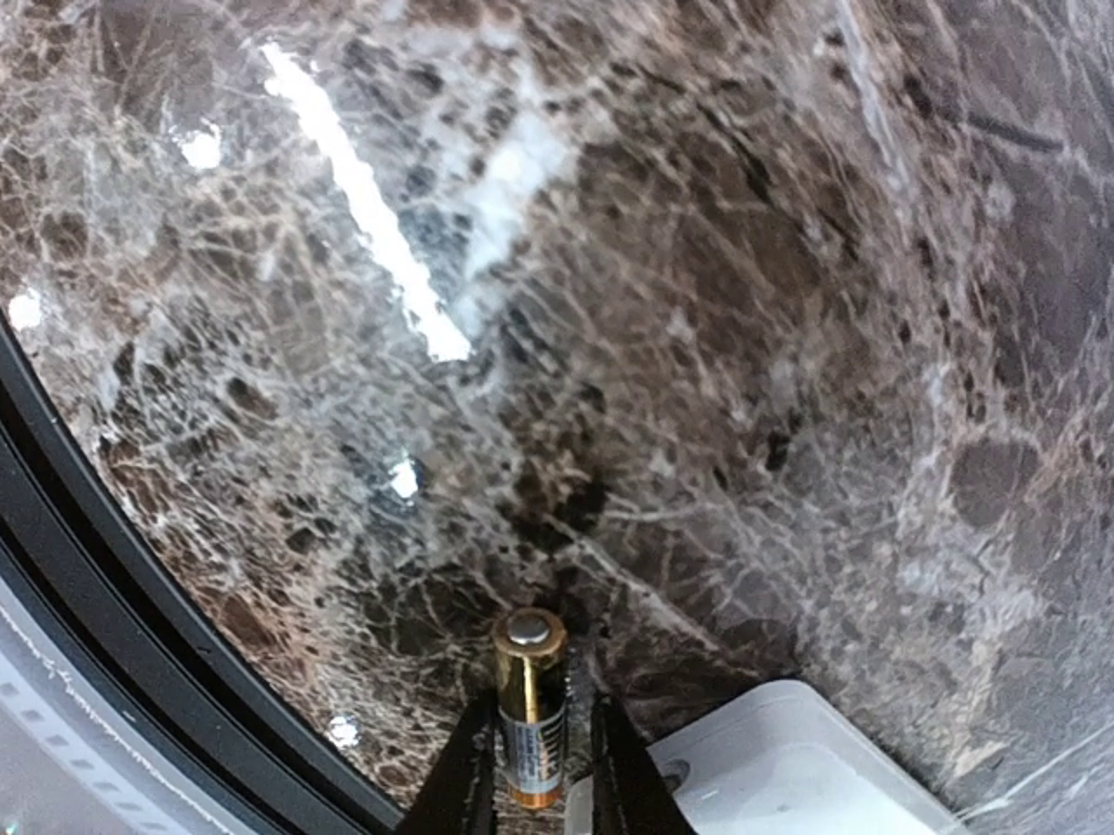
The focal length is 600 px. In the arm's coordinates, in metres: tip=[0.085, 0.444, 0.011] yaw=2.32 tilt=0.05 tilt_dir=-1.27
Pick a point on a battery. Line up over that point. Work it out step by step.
Battery: at (531, 639)
Where the gripper would land: (542, 721)
Error right in the image ~ -0.001 m
Error up in the image ~ 0.025 m
Image right, in the arm's axes = (cos(yaw), sin(yaw)) = (cos(2.32), sin(2.32)) = (-0.681, 0.732)
Image up, in the arm's axes = (-sin(yaw), cos(yaw)) = (-0.732, -0.681)
Move = error right * image right + error up * image up = -0.001 * (-0.681, 0.732) + 0.025 * (-0.732, -0.681) = (-0.018, -0.018) m
New position = tip + move = (0.085, 0.444) + (-0.018, -0.018) = (0.067, 0.426) m
Distance to move = sqrt((-0.018)**2 + (-0.018)**2) = 0.025 m
Lined up already (within 0.02 m)? 0.025 >= 0.02, so no
